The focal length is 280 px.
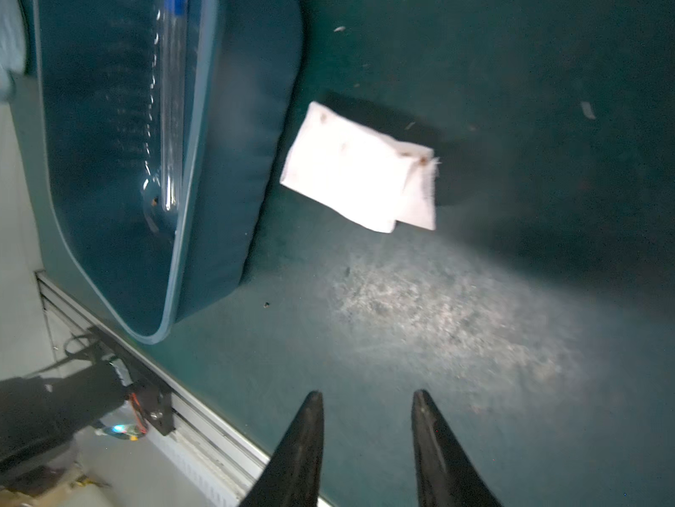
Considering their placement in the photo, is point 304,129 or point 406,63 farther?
point 304,129

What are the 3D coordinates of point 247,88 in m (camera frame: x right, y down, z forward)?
(-0.044, -0.075, 0.142)

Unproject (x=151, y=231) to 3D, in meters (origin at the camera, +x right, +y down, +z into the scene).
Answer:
(-0.174, -0.020, 0.283)

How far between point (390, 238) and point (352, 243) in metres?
0.03

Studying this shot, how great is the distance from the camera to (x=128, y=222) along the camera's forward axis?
0.27 metres

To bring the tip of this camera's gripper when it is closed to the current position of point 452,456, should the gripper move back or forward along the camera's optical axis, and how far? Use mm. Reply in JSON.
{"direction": "back", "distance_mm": 24}

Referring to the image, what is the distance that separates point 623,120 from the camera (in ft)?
0.33

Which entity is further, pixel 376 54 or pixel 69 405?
pixel 69 405

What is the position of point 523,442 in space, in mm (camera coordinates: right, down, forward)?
(99, 94, 145)

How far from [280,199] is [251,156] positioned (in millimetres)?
40

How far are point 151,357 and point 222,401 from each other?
5.50 inches

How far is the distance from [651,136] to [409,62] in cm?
10.4

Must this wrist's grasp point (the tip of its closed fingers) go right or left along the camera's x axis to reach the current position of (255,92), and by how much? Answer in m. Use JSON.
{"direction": "left", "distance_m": 0.054}

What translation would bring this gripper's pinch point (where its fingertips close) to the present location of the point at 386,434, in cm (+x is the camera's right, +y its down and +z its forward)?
(2.2, 6.6, 10.1)

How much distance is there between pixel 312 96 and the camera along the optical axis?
17.4 cm

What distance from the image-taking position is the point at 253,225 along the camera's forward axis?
0.21 meters

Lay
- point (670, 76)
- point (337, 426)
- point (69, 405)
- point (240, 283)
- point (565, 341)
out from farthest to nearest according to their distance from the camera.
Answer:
point (69, 405), point (240, 283), point (337, 426), point (565, 341), point (670, 76)

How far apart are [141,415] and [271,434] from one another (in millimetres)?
224

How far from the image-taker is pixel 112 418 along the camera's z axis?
0.41 metres

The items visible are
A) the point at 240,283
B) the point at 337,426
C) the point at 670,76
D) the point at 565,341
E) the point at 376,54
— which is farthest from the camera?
the point at 240,283

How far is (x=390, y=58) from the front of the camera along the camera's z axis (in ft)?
0.47

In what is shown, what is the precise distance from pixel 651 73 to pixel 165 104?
30.8 centimetres

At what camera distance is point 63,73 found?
21.0 cm

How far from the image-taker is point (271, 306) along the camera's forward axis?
0.23 m

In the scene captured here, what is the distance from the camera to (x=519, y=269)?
130 mm

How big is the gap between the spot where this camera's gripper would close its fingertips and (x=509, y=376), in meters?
0.09

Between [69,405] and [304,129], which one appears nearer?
[304,129]
